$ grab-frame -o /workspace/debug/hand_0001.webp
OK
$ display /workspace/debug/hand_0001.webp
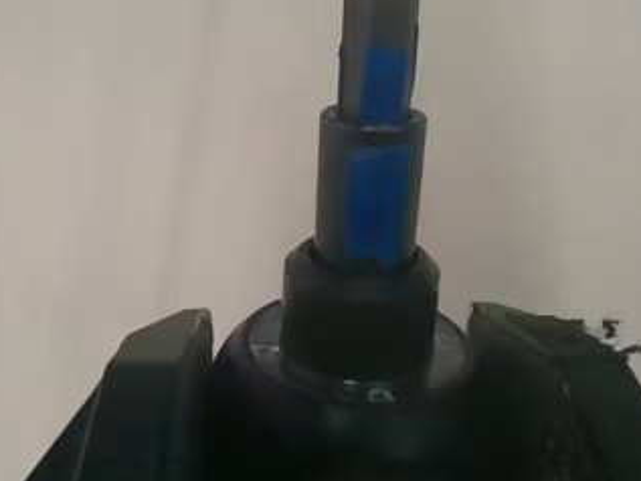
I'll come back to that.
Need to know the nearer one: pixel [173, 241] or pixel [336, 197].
Closer: pixel [336, 197]
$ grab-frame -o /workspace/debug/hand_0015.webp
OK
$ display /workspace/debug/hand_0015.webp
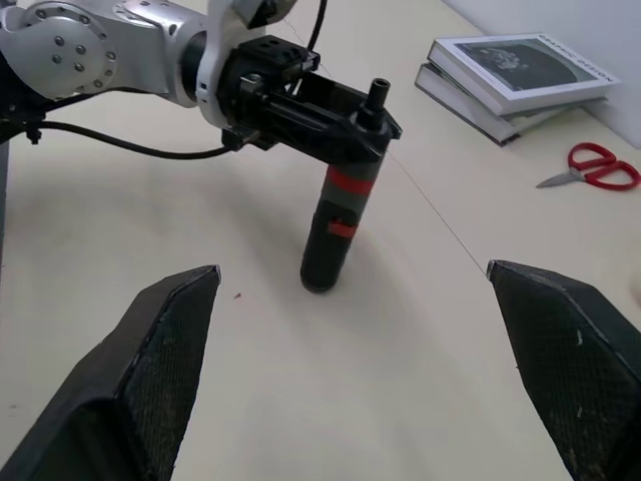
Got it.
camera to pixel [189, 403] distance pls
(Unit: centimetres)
About 8.2 centimeters.
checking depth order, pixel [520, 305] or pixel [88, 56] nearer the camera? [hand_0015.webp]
Looks like pixel [520, 305].
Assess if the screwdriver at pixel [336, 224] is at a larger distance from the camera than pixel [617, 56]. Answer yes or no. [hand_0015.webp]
No.
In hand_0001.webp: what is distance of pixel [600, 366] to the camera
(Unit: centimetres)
Roughly 7.5 centimeters.
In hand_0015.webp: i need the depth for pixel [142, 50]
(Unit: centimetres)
Looks like 24.5 centimeters.
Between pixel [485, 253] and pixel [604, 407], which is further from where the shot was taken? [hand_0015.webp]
Pixel [485, 253], by depth.
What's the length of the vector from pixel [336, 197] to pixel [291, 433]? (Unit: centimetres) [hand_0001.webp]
Roughly 2.3 centimeters in a straight line.
